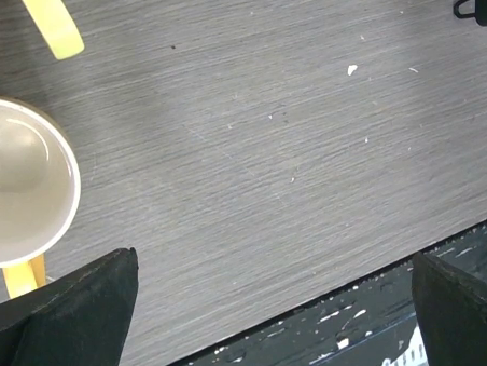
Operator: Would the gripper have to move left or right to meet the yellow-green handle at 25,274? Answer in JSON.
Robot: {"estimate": "left"}
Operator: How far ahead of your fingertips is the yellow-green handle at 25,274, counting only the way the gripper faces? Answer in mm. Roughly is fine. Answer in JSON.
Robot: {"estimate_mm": 40}
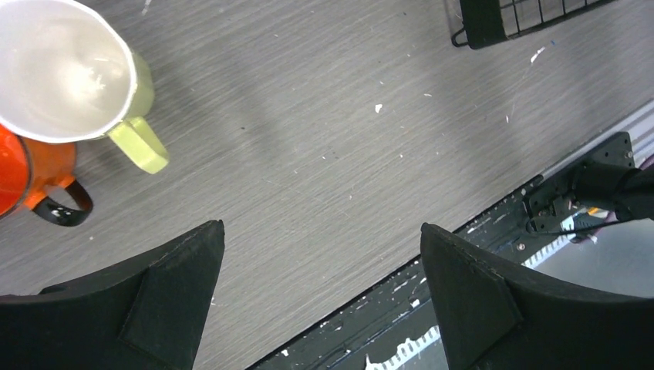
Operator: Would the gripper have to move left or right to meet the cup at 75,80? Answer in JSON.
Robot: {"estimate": "left"}
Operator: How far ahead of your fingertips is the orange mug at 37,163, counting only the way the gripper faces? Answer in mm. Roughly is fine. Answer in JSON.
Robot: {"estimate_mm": 71}
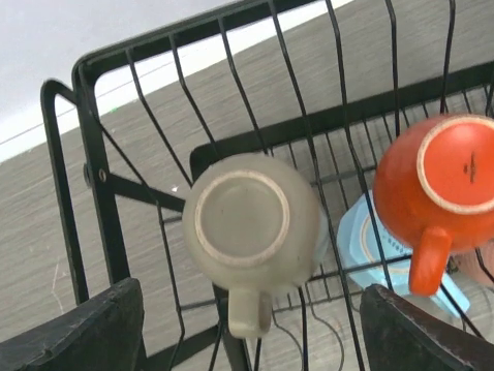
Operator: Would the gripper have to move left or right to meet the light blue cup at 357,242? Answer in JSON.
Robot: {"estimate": "right"}
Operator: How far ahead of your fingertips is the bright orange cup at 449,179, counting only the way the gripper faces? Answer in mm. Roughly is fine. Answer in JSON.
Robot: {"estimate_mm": 45}
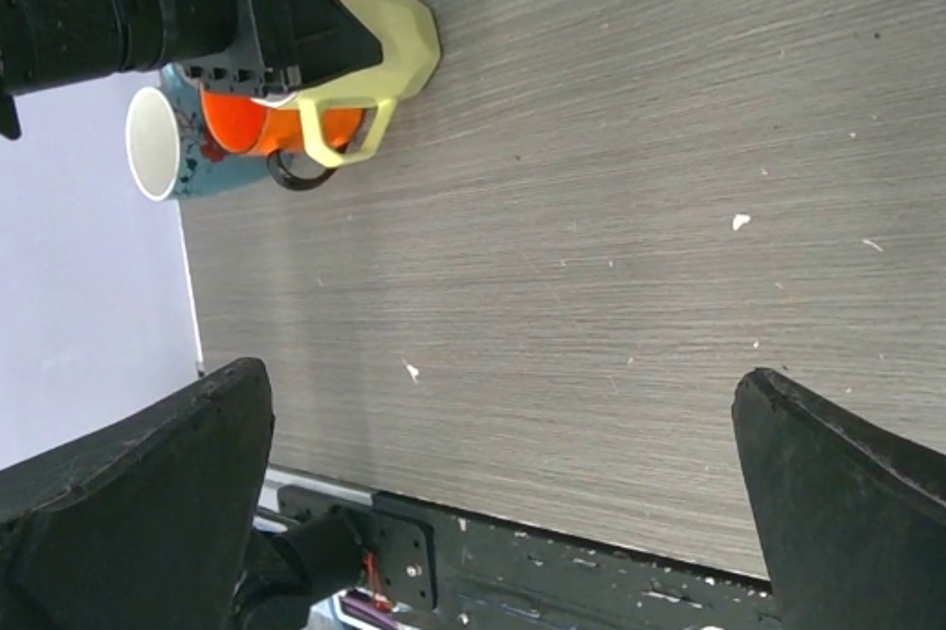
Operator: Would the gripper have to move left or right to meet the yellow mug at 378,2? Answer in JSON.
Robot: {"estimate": "left"}
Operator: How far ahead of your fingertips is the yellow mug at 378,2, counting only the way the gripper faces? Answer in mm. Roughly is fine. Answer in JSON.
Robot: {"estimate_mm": 349}
